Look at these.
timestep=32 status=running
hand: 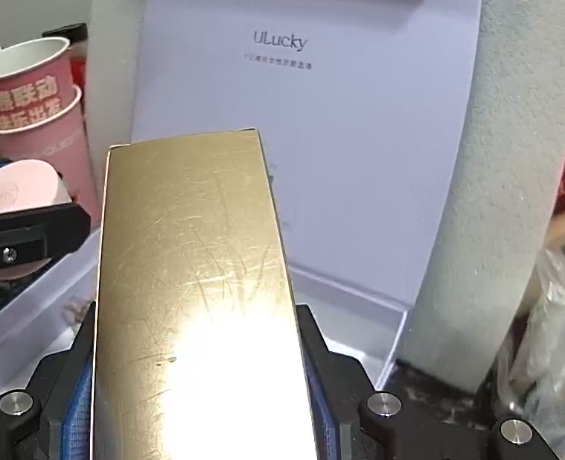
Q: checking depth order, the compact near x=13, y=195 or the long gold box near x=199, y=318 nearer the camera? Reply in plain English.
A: Of the compact near x=13, y=195 and the long gold box near x=199, y=318, the one in front from the camera's view is the long gold box.
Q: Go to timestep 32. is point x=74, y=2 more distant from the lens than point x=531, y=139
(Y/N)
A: Y
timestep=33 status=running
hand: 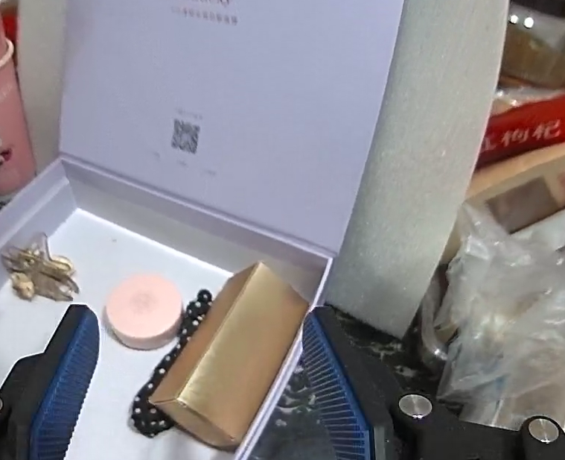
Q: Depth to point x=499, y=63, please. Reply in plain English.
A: The camera depth at point x=499, y=63 is 19.7 cm.
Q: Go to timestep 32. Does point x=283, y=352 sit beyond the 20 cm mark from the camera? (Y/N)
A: N
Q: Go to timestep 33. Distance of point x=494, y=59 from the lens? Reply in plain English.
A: From where the picture was taken, point x=494, y=59 is about 19.8 cm away.
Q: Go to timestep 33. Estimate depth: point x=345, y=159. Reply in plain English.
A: From the look of it, point x=345, y=159 is 25.6 cm from the camera.
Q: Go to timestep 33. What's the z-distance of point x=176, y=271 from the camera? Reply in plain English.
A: The photo places point x=176, y=271 at a depth of 33.1 cm.
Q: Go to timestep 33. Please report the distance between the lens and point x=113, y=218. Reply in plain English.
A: Along the camera's viewing axis, point x=113, y=218 is 34.8 cm out.
